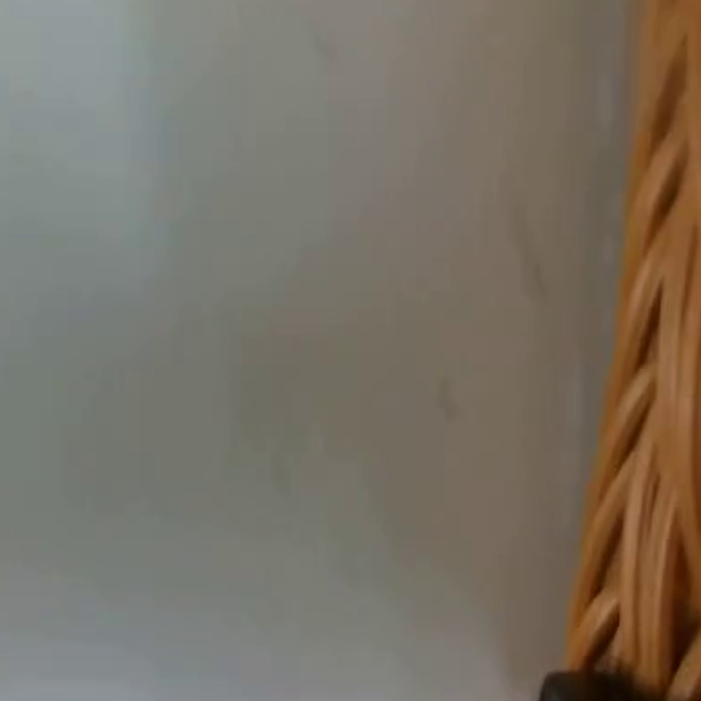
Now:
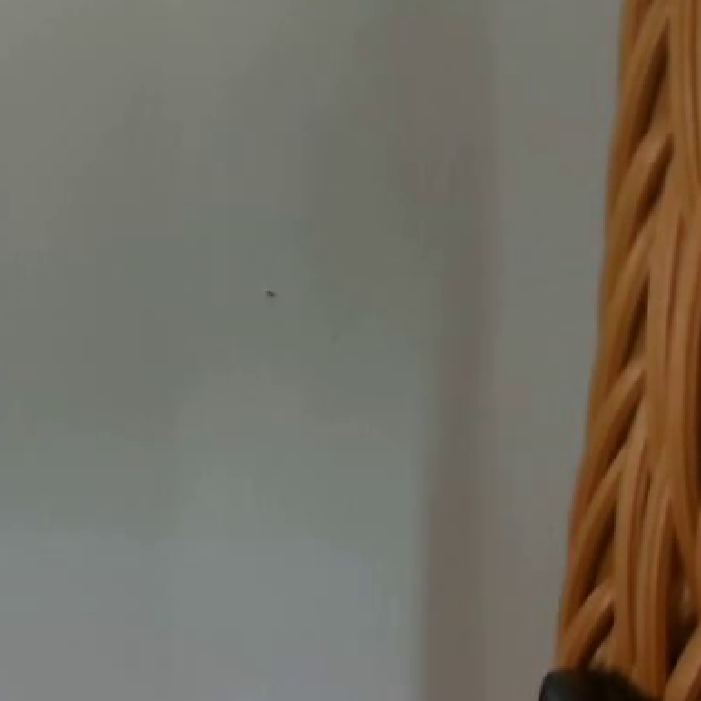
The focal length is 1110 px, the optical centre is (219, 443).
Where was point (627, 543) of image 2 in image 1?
moved
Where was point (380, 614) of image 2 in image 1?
out of view
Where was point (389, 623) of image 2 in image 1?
out of view
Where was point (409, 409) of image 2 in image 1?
out of view
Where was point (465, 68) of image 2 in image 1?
out of view
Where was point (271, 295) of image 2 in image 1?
out of view
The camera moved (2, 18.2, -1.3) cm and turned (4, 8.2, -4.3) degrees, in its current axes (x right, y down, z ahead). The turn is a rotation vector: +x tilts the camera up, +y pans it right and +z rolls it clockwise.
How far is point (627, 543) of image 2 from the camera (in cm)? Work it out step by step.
Same point in image 1: it moved, so can't triangulate
Estimated depth ~ 12.7 cm
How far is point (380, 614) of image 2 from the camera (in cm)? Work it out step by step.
Same point in image 1: out of view, so can't triangulate
Estimated depth ~ 21.7 cm
